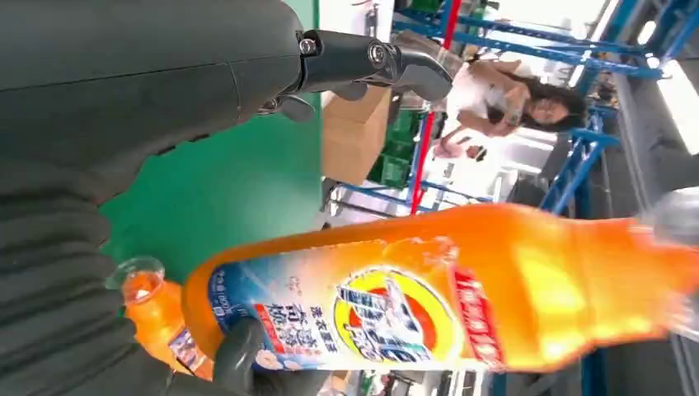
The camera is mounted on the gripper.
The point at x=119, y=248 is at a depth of 39.9 cm.
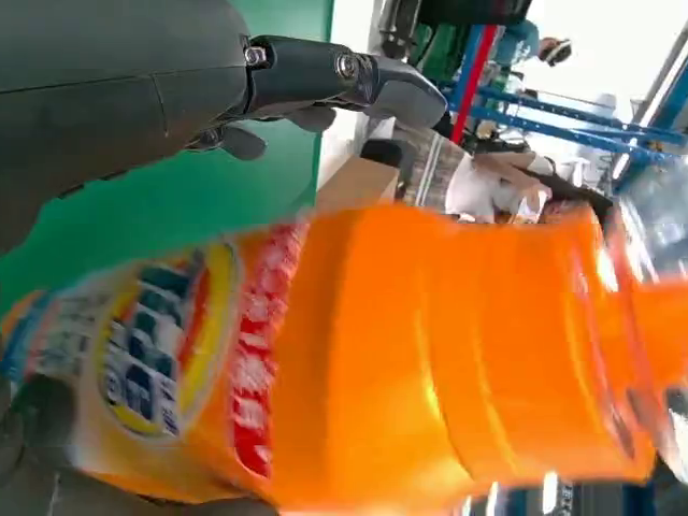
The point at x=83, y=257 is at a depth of 37.9 cm.
